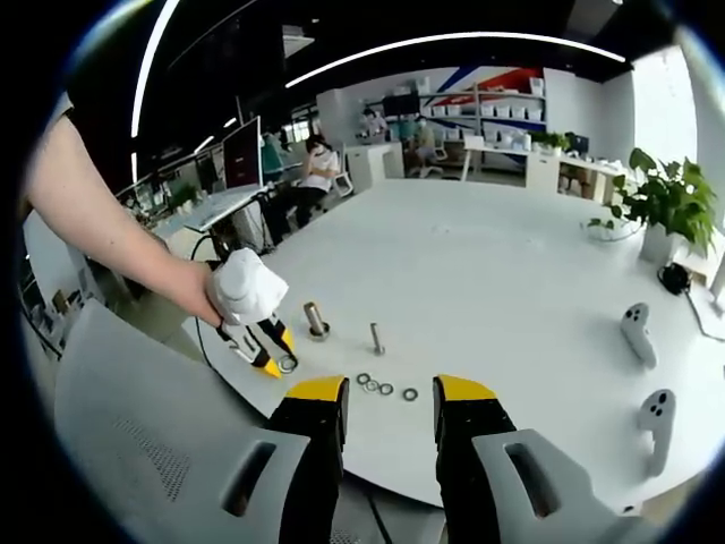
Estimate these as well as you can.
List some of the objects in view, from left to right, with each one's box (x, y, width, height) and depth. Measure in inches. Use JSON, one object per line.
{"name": "black computer monitor", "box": [222, 117, 41, 71], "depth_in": 26.7}
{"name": "small metal ring", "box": [278, 355, 21, 19], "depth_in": 13.2}
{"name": "gray office chair", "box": [332, 145, 21, 53], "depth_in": 107.9}
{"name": "black computer monitor", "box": [383, 93, 37, 24], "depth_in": 142.5}

